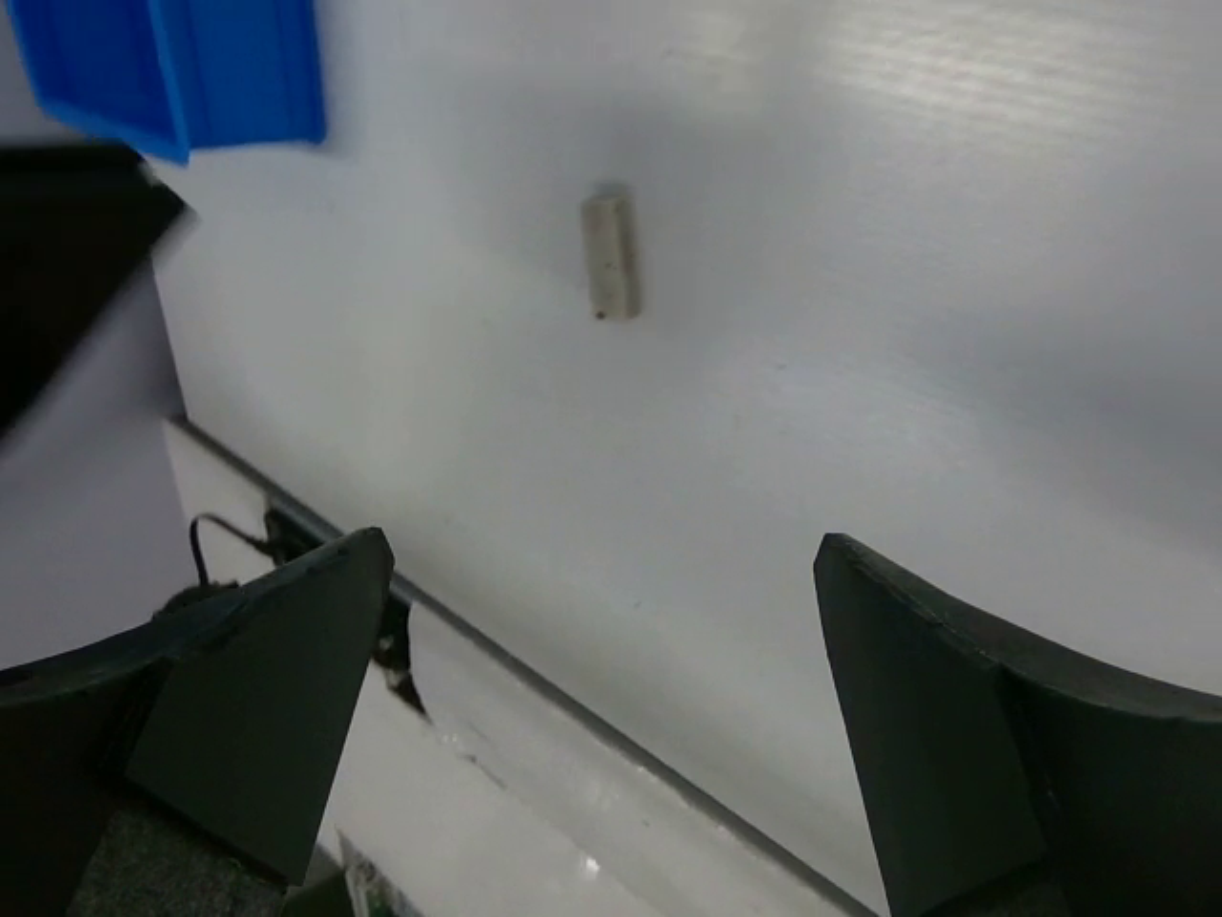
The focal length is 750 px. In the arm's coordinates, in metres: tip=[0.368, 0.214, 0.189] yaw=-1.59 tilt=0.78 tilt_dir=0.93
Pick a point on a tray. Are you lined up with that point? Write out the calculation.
Tray: at (189, 67)
Where the gripper would land, going straight down: (919, 344)
Gap right in the image ≈ -0.345 m
Gap up in the image ≈ 0.095 m
Image right, in the arm's axes = (cos(yaw), sin(yaw)) = (cos(-1.59), sin(-1.59)) = (-0.019, -1.000)
Image up, in the arm's axes = (-sin(yaw), cos(yaw)) = (1.000, -0.019)
Move = gap right × image right + gap up × image up = -0.345 × (-0.019, -1.000) + 0.095 × (1.000, -0.019) = (0.102, 0.343) m
Target = tip + move = (0.368, 0.214) + (0.102, 0.343) = (0.470, 0.557) m
Length of the move = √(0.102² + 0.343²) = 0.358 m
Lined up (within 0.02 m)? 0.358 ≥ 0.02, so no
